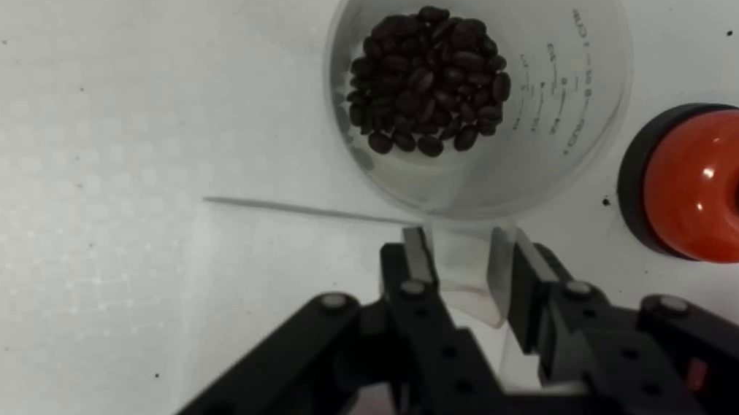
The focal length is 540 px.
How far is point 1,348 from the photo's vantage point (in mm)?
236

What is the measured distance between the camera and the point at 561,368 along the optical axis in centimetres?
11.1

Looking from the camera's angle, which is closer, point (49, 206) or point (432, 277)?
point (432, 277)

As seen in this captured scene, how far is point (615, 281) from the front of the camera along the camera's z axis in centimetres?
25.7

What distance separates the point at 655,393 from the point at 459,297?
8.4 cm

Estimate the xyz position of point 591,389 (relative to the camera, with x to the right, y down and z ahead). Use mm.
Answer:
(39, 32, 94)

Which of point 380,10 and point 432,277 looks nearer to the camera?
point 432,277

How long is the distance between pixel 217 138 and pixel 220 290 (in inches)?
2.67

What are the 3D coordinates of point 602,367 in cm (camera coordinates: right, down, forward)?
(4.1, 2.8, 9.4)

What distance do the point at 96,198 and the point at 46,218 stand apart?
0.076 ft

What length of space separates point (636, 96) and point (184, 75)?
0.200 metres

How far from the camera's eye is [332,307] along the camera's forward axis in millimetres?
118

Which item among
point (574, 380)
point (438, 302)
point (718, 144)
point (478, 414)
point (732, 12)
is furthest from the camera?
point (732, 12)

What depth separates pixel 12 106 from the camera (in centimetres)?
22.1

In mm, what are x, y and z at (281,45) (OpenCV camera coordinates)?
(-38, -69, 228)

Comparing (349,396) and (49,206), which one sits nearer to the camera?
(349,396)

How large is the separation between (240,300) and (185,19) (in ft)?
0.405

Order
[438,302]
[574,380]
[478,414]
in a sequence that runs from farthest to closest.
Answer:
[438,302] > [574,380] > [478,414]

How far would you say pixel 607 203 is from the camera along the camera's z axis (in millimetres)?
248

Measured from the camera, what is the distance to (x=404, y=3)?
0.225 meters

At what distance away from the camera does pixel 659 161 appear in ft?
0.754

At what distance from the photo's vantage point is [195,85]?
0.744ft

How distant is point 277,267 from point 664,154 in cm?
17.3
